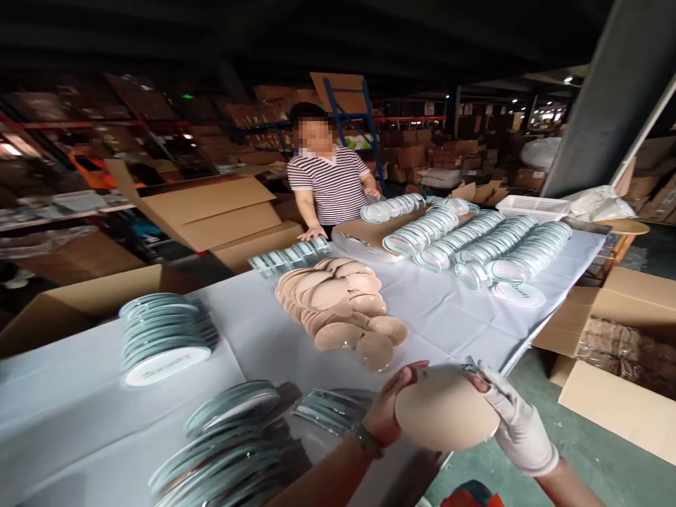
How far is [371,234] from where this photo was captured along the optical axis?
3.855 feet

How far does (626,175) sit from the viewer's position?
0.930m

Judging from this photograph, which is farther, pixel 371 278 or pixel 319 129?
pixel 319 129

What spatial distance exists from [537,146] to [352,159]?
229.6 centimetres

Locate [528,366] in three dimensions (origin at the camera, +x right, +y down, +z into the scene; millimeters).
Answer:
(1098, 902, 1035)

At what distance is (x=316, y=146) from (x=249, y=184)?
1025 millimetres

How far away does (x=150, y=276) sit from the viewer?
2.109 meters

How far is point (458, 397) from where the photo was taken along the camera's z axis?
0.868 ft

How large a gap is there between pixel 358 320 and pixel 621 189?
2002mm

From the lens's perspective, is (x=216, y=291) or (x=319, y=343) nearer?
(x=319, y=343)

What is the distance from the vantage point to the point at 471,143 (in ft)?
11.261

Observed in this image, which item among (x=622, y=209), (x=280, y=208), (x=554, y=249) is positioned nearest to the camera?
(x=554, y=249)

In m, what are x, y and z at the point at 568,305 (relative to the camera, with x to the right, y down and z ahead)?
(1.408, 0.437, 1.024)

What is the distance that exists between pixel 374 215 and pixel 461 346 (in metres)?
0.937

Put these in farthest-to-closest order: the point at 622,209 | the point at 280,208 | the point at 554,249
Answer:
the point at 280,208
the point at 622,209
the point at 554,249

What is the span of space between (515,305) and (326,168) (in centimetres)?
132.1

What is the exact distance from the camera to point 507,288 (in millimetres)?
695

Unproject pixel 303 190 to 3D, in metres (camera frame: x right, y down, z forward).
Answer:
(-0.178, -0.481, 1.440)

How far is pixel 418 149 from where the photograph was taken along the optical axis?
396.1cm

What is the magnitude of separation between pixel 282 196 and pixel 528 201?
106.41 inches

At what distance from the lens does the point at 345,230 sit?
4.243ft

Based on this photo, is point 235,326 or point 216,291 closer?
point 235,326

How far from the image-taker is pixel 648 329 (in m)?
0.899
